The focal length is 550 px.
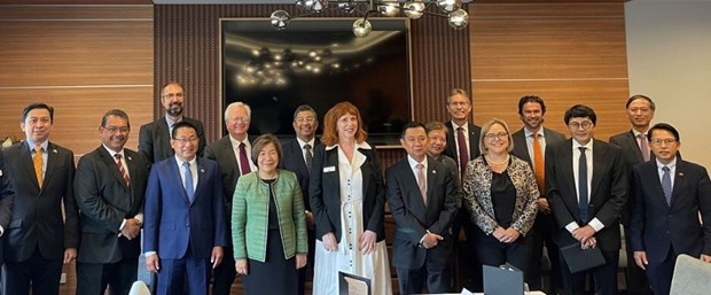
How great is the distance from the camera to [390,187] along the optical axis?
11.8ft

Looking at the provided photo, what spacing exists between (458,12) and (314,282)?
1910mm

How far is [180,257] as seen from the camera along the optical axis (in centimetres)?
336

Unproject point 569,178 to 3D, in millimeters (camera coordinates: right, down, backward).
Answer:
(1462, 212, -3729)

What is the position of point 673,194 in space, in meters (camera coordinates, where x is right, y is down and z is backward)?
(2.09, 0.31, -3.59)

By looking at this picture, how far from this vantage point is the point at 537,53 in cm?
588

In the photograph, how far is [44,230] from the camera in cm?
348

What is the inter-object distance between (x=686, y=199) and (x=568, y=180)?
734mm

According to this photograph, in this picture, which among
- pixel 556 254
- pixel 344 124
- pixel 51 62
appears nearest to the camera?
pixel 344 124

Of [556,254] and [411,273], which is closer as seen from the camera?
[411,273]

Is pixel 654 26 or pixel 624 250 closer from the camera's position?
pixel 624 250

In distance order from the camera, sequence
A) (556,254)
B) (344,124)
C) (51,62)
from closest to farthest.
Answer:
(344,124) < (556,254) < (51,62)

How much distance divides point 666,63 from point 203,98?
5006mm

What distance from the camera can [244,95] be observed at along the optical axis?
5.60 m

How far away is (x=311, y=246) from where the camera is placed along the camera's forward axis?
3893 millimetres

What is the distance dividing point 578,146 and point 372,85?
8.07ft

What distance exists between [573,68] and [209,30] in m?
3.90

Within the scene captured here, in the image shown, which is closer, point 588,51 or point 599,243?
point 599,243

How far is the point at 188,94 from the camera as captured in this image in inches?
221

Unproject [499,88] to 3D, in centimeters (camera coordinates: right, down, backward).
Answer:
(154, -62, -583)

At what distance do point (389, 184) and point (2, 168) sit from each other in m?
2.48

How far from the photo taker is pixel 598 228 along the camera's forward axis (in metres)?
3.62

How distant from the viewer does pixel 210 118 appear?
18.5ft
